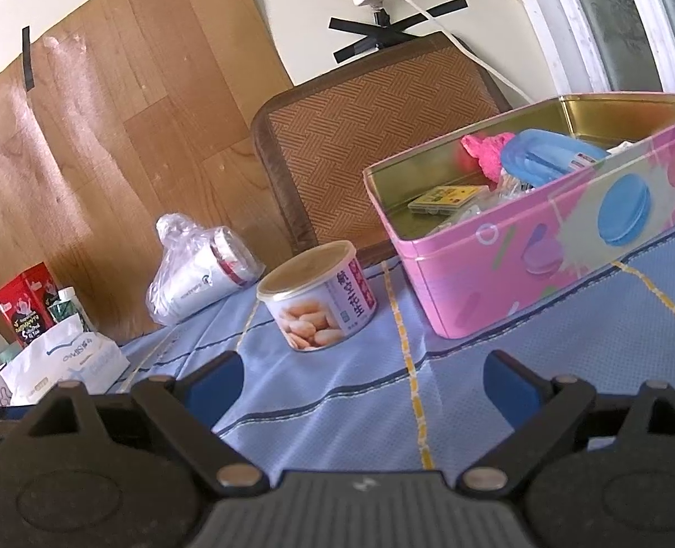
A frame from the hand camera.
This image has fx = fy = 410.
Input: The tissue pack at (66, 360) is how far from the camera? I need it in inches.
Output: 16.5 in
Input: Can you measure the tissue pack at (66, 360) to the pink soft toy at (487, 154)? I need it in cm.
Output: 56.3 cm
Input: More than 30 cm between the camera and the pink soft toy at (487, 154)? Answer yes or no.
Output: Yes
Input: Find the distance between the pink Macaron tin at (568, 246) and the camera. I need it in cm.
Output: 22.6 cm
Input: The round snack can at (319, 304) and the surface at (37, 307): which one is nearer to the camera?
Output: The round snack can at (319, 304)
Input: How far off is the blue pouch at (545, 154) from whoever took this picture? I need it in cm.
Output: 30.8 cm
